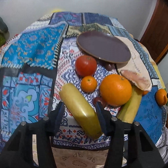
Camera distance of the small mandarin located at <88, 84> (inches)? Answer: 6.0 inches
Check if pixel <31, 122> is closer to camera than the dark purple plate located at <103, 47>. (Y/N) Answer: Y
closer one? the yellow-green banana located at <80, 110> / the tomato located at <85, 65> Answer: the yellow-green banana
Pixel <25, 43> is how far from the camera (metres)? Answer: 0.186 metres
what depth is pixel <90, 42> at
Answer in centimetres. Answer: 24.7 centimetres
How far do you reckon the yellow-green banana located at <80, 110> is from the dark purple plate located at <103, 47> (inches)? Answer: 8.8 inches
